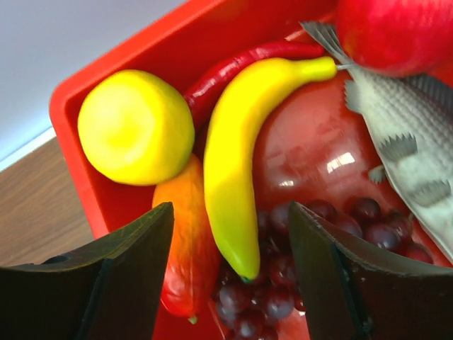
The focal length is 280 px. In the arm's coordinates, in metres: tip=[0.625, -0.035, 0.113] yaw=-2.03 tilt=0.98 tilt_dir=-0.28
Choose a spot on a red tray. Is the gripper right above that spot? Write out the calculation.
Red tray: pixel (203, 32)
Where the gripper would land: (239, 206)
Gap right in the picture ≈ -0.021 m
Gap up in the picture ≈ 0.109 m
Picture right, in the arm's axes = (cos(yaw), sin(yaw)) = (cos(-2.03), sin(-2.03)) = (-0.443, -0.896)
Picture up, in the arm's axes = (-sin(yaw), cos(yaw)) = (0.896, -0.443)
Move = gap right × picture right + gap up × picture up = -0.021 × (-0.443, -0.896) + 0.109 × (0.896, -0.443) = (0.107, -0.029) m
Goal = tip + move = (0.625, -0.035) + (0.107, -0.029) = (0.732, -0.064) m
Length of the move = √(0.107² + (-0.029)²) = 0.111 m
Lined up (within 0.02 m)? 0.111 ≥ 0.02, so no
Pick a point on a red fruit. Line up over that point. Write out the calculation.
Red fruit: pixel (398, 38)
Where the gripper would land: (239, 206)
Gap right in the picture ≈ 0.093 m
Gap up in the picture ≈ 0.095 m
Picture right, in the arm's axes = (cos(yaw), sin(yaw)) = (cos(-2.03), sin(-2.03)) = (-0.443, -0.896)
Picture up, in the arm's axes = (-sin(yaw), cos(yaw)) = (0.896, -0.443)
Move = gap right × picture right + gap up × picture up = 0.093 × (-0.443, -0.896) + 0.095 × (0.896, -0.443) = (0.044, -0.125) m
Goal = tip + move = (0.625, -0.035) + (0.044, -0.125) = (0.669, -0.160) m
Length of the move = √(0.044² + (-0.125)²) = 0.133 m
Lined up before moving (within 0.02 m)? 0.133 ≥ 0.02, so no
